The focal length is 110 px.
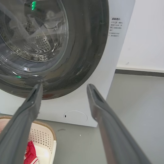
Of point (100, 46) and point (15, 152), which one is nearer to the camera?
point (15, 152)

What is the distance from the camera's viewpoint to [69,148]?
0.510 m

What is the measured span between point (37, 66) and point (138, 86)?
81.8 cm

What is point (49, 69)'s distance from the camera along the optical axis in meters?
0.386

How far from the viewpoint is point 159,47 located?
3.098ft

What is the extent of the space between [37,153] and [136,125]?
52.8 cm

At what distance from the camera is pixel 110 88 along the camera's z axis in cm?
89.9

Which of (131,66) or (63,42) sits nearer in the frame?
(63,42)

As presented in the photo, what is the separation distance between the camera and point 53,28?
0.357 meters

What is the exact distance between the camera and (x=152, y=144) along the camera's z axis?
0.579 metres

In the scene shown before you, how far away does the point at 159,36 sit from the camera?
0.892m

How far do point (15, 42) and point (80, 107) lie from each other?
1.242ft

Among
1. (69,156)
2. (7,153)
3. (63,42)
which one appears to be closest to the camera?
(7,153)

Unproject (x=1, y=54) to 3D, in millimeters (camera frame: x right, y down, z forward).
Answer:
(-305, -107, 379)

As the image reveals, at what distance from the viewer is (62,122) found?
1.998ft

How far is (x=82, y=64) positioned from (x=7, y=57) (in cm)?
29.7

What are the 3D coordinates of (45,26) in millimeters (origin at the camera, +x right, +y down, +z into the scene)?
(-122, -186, 356)
